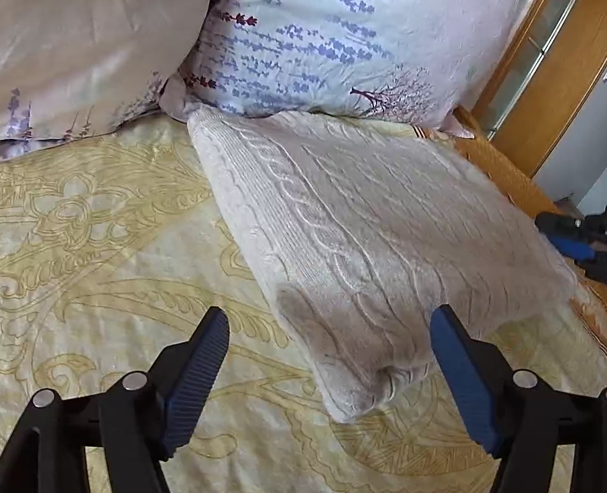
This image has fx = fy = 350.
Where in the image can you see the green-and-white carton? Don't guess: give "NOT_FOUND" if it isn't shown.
NOT_FOUND
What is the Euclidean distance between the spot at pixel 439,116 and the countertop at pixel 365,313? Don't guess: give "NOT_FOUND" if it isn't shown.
NOT_FOUND
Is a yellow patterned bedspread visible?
Yes.
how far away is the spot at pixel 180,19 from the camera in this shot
21.0 cm.
